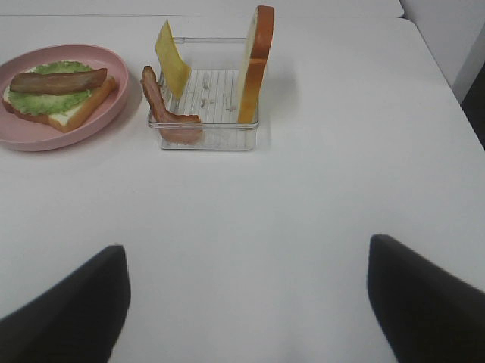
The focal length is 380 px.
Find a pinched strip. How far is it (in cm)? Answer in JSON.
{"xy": [31, 82], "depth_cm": 51.7}
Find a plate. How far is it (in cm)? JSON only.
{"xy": [23, 135], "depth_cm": 49.2}
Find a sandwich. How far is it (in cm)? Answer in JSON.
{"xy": [57, 94], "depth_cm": 50.8}
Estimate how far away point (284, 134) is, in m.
0.497
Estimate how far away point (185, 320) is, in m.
0.342
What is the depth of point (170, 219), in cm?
41.2
